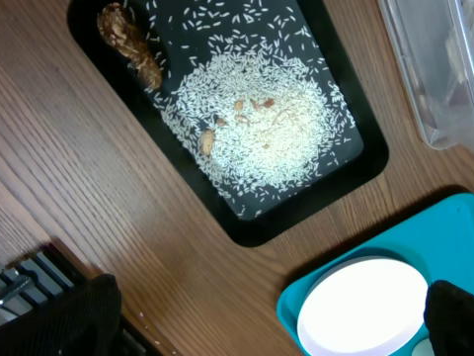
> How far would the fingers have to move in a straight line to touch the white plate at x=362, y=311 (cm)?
40.6 cm.
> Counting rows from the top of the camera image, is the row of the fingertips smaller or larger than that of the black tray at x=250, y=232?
Larger.
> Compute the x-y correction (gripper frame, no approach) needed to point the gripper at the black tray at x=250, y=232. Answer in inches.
Left by 1.1 in; down by 5.8 in.
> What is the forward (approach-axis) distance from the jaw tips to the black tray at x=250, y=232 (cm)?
23.5 cm.
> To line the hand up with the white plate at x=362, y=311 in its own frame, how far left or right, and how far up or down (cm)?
Right by 12.4 cm; down by 29.3 cm.
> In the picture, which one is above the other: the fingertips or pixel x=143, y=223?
Pixel x=143, y=223.
